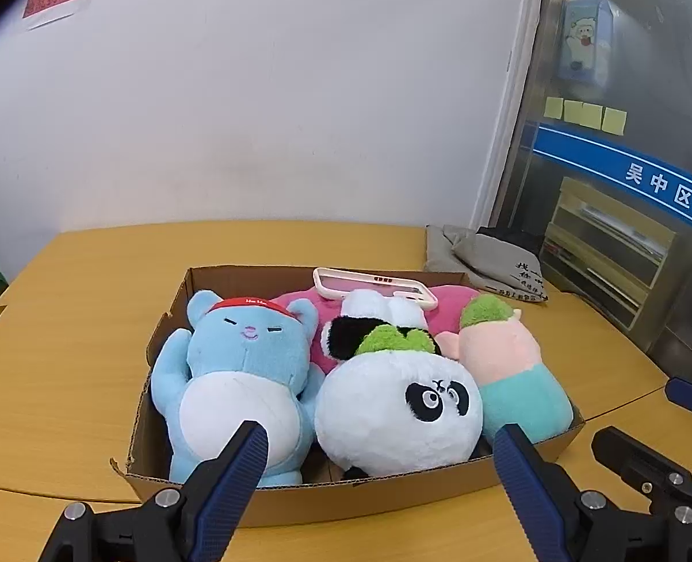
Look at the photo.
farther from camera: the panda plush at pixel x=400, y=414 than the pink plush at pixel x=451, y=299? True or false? False
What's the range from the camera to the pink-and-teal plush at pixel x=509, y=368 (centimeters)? That's 32.5cm.
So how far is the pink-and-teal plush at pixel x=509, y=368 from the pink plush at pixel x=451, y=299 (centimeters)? That's roughly 13.5cm.
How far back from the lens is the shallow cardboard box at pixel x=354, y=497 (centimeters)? Roughly 24.3cm from the viewpoint.
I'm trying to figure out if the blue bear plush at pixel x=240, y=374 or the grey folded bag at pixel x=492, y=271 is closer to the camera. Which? The blue bear plush sits closer.
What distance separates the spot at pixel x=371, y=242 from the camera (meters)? I'd estimate 0.915m.
